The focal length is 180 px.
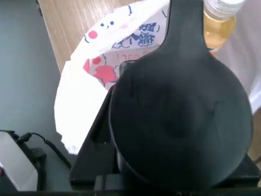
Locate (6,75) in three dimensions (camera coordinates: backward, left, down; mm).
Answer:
(-1103, 758, -136)

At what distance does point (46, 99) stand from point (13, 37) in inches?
19.76

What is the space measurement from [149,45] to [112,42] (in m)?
0.151

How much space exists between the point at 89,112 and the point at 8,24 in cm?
136.8

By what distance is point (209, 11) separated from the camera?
204mm

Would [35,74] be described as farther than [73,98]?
Yes

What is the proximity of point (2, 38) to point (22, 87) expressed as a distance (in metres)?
0.391

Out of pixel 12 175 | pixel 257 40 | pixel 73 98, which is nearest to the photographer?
pixel 73 98

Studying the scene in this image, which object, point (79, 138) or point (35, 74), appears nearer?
point (79, 138)

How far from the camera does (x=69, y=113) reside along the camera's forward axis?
0.660 ft

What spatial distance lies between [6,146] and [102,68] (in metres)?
0.747

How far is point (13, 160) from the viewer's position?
81.3cm

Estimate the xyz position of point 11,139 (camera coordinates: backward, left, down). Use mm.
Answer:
(-847, 561, 193)

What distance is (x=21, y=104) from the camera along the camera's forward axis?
1056 mm

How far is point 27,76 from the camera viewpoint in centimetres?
110.3

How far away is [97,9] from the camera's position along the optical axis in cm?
39.9

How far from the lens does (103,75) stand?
0.332 metres

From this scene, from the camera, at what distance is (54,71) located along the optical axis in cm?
111.6

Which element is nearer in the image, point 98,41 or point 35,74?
point 98,41

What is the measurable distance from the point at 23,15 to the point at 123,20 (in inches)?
52.51

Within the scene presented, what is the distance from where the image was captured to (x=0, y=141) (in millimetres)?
808

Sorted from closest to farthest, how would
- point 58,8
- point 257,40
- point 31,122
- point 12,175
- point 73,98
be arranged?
point 73,98 < point 257,40 < point 58,8 < point 12,175 < point 31,122

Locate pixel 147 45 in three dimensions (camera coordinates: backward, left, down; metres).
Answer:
(-0.355, -0.035, -0.105)
